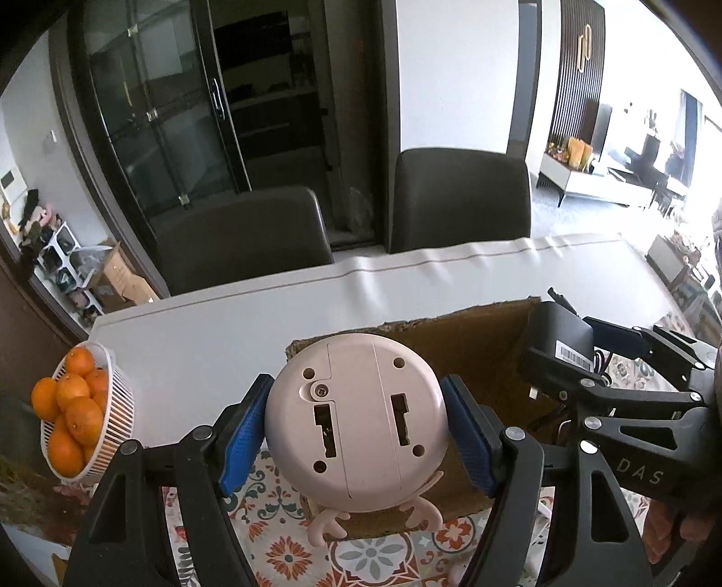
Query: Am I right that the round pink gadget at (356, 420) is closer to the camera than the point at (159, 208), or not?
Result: Yes
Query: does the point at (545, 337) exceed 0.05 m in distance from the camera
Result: Yes
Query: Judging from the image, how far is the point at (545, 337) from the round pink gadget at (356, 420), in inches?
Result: Looks like 4.5 in.
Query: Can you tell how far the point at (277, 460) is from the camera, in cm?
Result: Close to 8.4 cm.
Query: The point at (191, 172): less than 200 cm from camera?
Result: Yes
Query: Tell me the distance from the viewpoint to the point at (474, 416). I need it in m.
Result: About 0.081 m.
